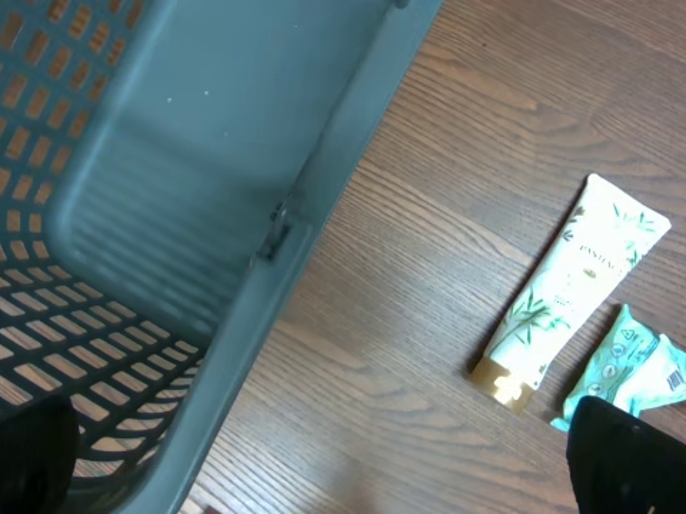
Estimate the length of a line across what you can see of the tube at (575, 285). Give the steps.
Physical size ≈ 20.7 cm
Opposite edges: (502, 403), (630, 199)
Apparent size = √((630 − 502)² + (403 − 199)²) = 241 px
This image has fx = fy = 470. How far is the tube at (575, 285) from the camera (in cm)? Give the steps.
Depth = focal length × physical size / apparent size = 470 × 20.7 / 241 = 40.4 cm
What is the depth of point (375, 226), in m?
0.43
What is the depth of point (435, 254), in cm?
42.6
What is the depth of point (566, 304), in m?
0.38
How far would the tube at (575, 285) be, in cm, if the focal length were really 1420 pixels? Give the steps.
Depth = focal length × physical size / apparent size = 1420 × 20.7 / 241 = 122.0 cm
